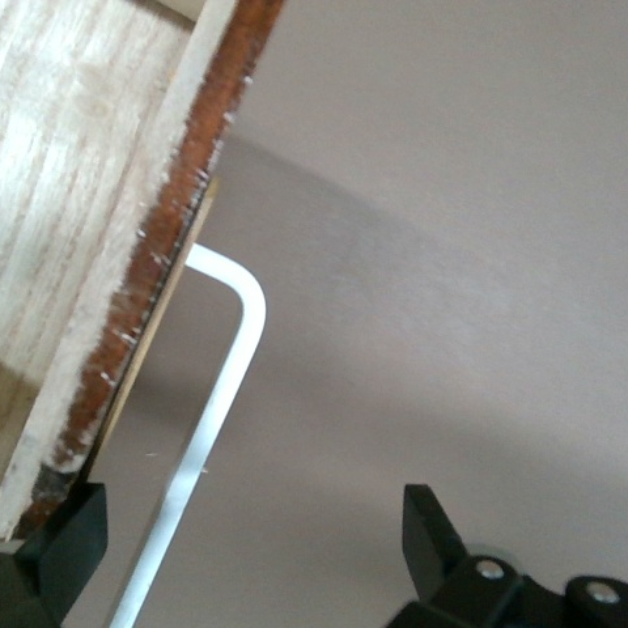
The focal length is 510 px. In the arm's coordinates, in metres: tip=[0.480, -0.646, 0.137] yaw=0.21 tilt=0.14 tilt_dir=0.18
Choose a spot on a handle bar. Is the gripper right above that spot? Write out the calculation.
Handle bar: pixel (223, 380)
Going straight down, the gripper lands at: (234, 402)
Error right in the picture ≈ -0.006 m
Error up in the picture ≈ 0.014 m
Picture right, in the arm's axes = (cos(yaw), sin(yaw)) = (cos(0.21), sin(0.21)) = (0.978, 0.208)
Picture up, in the arm's axes = (-sin(yaw), cos(yaw)) = (-0.208, 0.978)
Move = error right · picture right + error up · picture up = -0.006 · (0.978, 0.208) + 0.014 · (-0.208, 0.978) = (-0.009, 0.012) m
Goal = tip + move = (0.480, -0.646) + (-0.009, 0.012) = (0.471, -0.634) m
Distance to move = √((-0.009)² + 0.012²) = 0.015 m
Lined up (within 0.02 m)? 0.015 < 0.02, so yes
